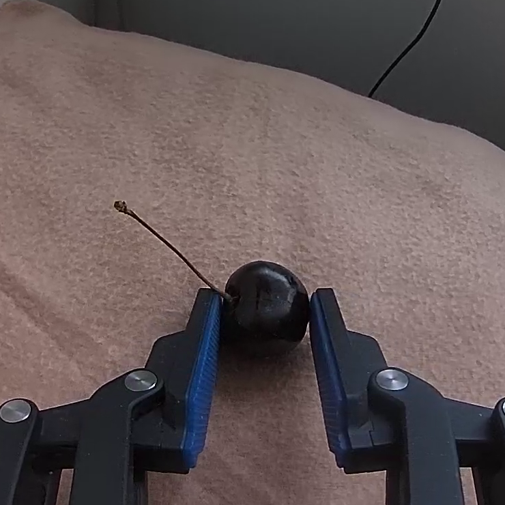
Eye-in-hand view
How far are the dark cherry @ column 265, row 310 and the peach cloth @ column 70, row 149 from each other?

0.093 meters

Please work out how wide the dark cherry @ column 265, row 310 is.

0.024 meters

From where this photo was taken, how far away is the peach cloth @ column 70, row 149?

0.144 meters

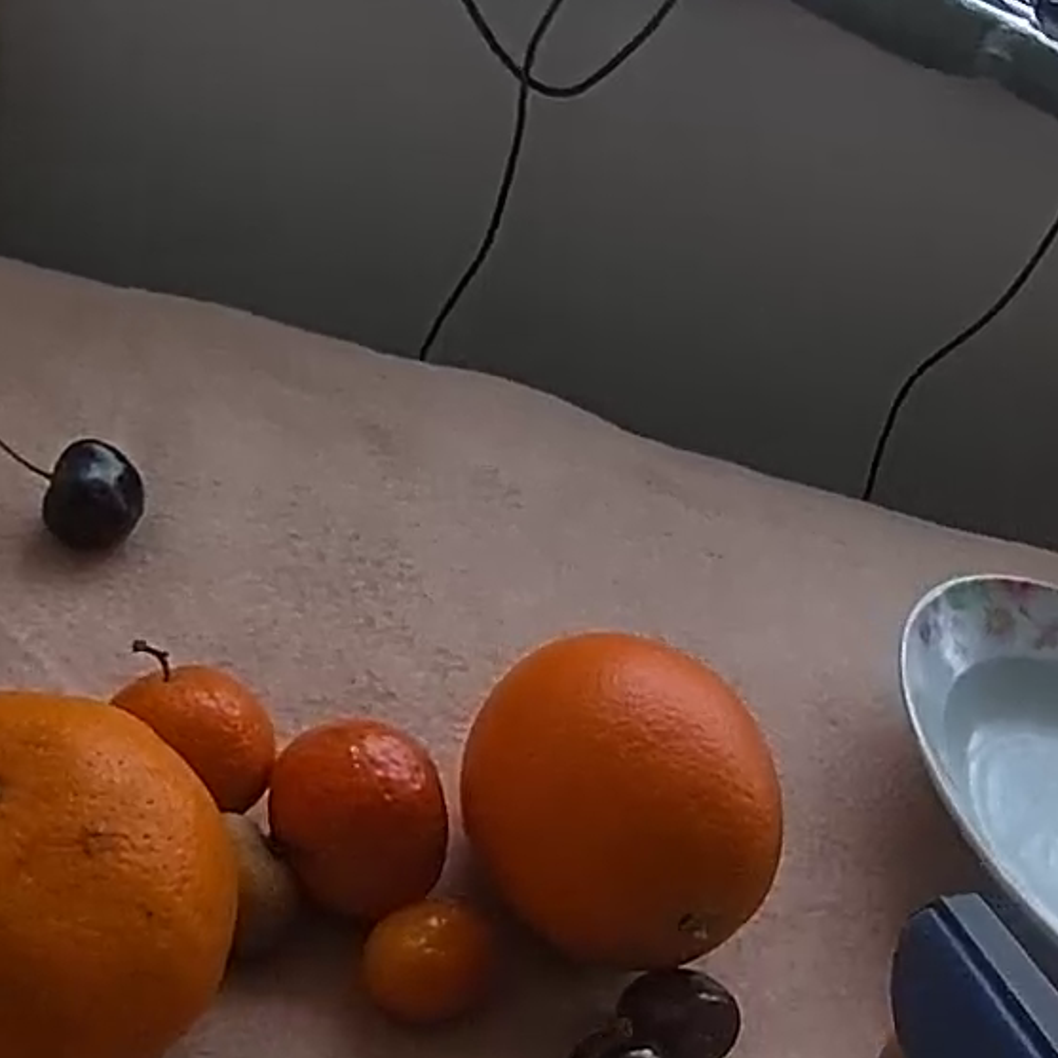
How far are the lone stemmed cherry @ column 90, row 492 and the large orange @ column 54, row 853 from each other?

0.142 meters

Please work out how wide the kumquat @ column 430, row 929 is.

0.027 meters

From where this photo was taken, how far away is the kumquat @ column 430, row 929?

0.211 meters

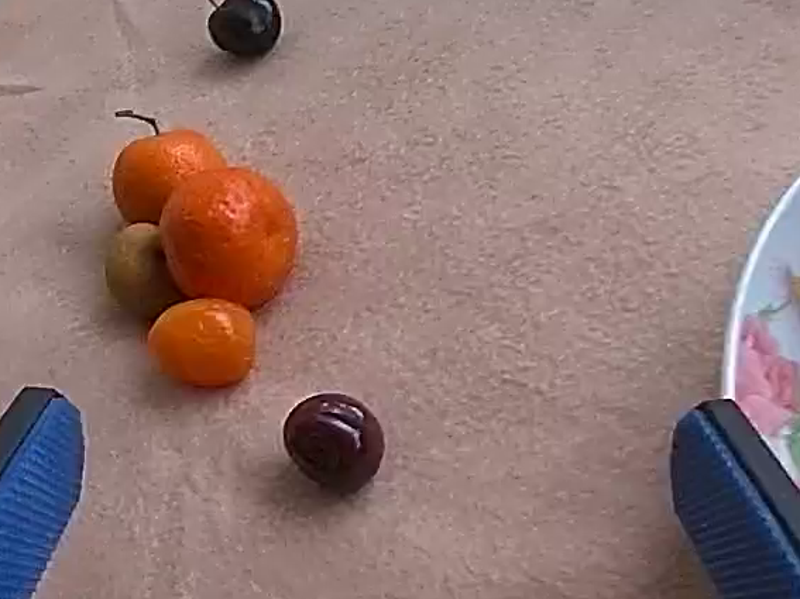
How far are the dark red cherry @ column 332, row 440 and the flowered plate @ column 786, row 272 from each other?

0.110 meters

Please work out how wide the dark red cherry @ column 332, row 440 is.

0.025 meters

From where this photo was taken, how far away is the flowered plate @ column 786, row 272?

0.179 meters

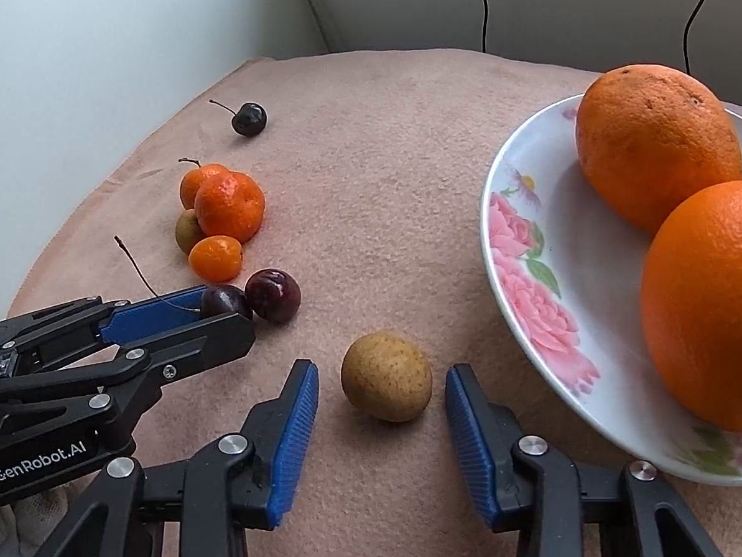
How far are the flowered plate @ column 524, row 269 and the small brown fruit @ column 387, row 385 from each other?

0.056 meters

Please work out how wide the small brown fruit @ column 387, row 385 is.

0.030 meters

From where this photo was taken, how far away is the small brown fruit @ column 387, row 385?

0.108 meters

